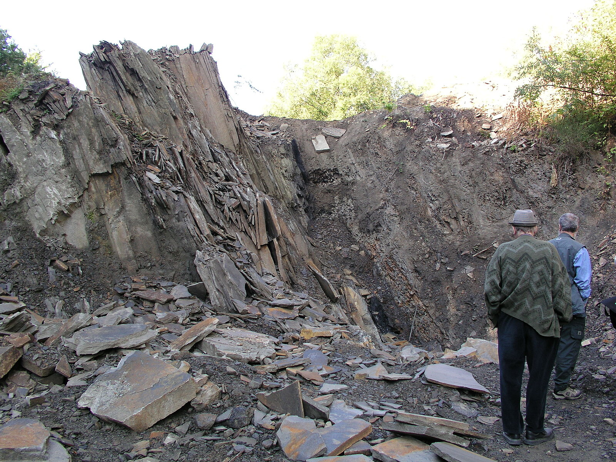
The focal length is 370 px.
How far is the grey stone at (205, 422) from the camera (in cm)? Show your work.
Endpoints: (193, 417), (216, 417)
Actual span: about 19.8 cm
Apparent span = 216 - 193 = 23 px
Depth = focal length * actual span / apparent span = 370 * 19.8 / 23 = 318.5 cm
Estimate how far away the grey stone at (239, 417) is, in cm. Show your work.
Endpoints: (225, 421), (251, 421)
Actual span: about 22.3 cm
Apparent span = 251 - 225 = 26 px
Depth = focal length * actual span / apparent span = 370 * 22.3 / 26 = 317.3 cm
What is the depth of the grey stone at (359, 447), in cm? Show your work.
Endpoints: (343, 452), (371, 452)
Actual span: about 20.7 cm
Apparent span = 371 - 343 = 28 px
Depth = focal length * actual span / apparent span = 370 * 20.7 / 28 = 273.5 cm
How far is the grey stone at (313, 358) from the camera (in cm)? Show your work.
Endpoints: (305, 350), (326, 365)
Actual span: about 34.5 cm
Apparent span = sqrt((326 - 305)^2 + (365 - 350)^2) = 26 px
Depth = focal length * actual span / apparent span = 370 * 34.5 / 26 = 491.0 cm
